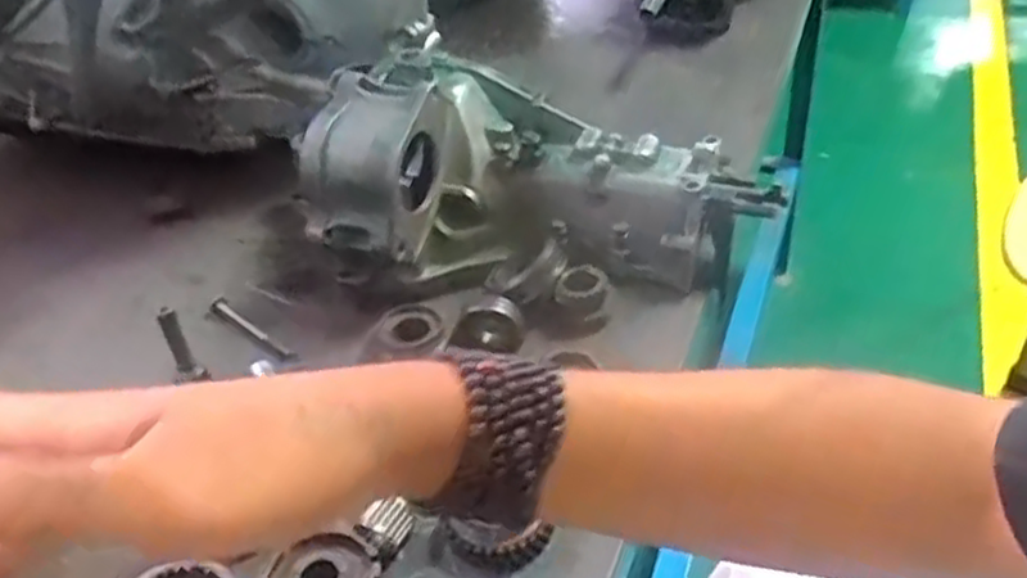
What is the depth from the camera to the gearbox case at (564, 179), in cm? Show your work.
Edge pixels: (331, 78), (774, 216)
Actual size across the view ≈ 38.5 cm
Size in the image = √((774 - 331)² + (216 - 78)²) = 464 px
Focal length ≈ 900 px
Distance = focal length · actual size / size in the image = 900 · 38.5 / 464 = 74.7 cm
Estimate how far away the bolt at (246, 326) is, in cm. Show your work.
Edge pixels: (212, 301), (291, 360)
Actual size across the view ≈ 8.0 cm
Size in the image = √((291 - 212)² + (360 - 301)²) = 99 px
Distance = focal length · actual size / size in the image = 900 · 8.0 / 99 = 72.7 cm
